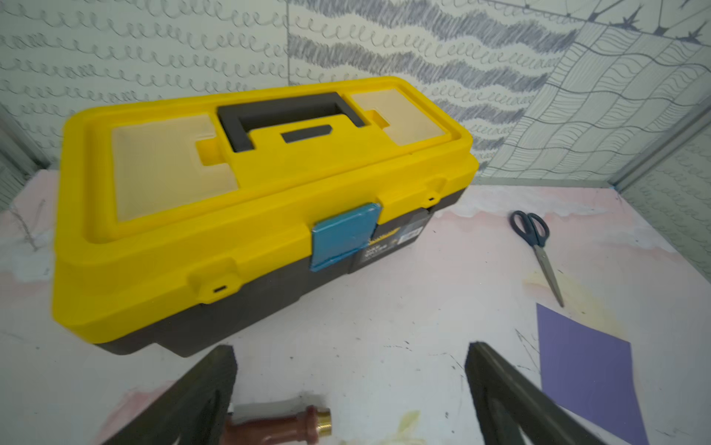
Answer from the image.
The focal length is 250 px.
- If you covered the half of the photo that does show the part of the yellow toolbox @ <233, 198>, which half would stay visible, left or right?
- Right.
- To push the paper @ <586, 359> off the nearer of the photo's left and right edges, which side of it do I poke, left or right?
- Left.
- Sliding the camera sideways to centre the yellow toolbox @ <233, 198>, which way should it move, right or left?
- Left.
